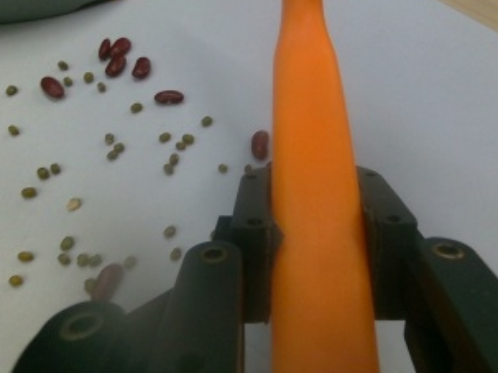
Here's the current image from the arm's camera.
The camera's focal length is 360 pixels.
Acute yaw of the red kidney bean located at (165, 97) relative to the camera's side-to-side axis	2°
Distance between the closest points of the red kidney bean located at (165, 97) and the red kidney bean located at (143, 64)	1.8 cm
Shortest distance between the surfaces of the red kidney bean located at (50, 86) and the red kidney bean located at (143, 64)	3.5 cm
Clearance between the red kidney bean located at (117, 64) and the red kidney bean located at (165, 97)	2.9 cm
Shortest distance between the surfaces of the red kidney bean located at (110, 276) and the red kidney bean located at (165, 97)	8.6 cm
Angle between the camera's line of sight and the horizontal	59°
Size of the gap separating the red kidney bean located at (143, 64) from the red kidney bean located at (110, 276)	10.5 cm
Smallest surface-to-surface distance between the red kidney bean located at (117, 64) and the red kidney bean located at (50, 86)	2.4 cm
